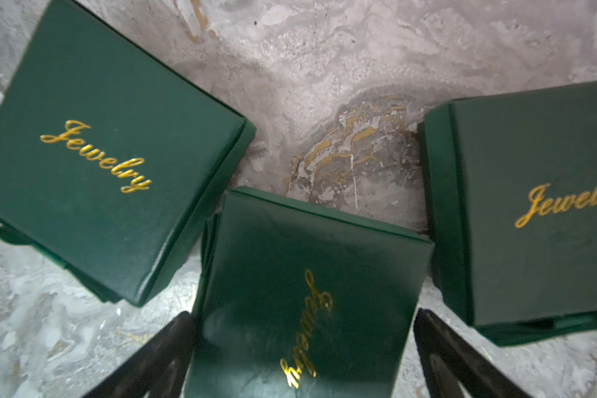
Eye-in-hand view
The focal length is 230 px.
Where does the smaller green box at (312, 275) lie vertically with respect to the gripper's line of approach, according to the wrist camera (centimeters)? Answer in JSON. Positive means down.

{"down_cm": -2.4}

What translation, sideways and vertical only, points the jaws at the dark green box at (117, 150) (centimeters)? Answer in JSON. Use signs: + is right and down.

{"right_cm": -7.6, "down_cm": -6.1}

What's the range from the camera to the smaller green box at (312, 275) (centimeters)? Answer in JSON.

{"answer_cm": 8.6}

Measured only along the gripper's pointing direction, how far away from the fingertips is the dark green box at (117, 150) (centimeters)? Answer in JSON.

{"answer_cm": 2.5}

